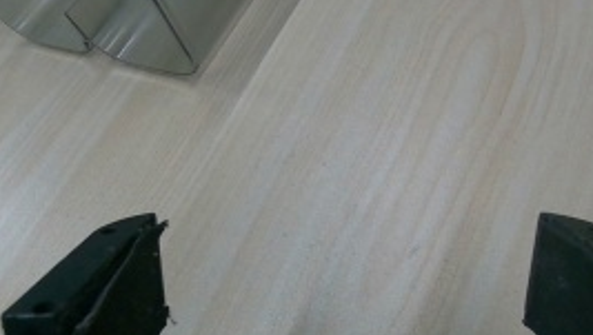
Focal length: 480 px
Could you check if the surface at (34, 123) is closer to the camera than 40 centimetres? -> yes
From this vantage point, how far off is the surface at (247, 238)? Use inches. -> approx. 6 inches
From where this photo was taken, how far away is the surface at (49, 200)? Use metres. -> approx. 0.19 metres
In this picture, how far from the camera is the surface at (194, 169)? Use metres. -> approx. 0.18 metres
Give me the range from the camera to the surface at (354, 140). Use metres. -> approx. 0.16 metres
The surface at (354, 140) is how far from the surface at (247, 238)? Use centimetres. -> approx. 5 centimetres
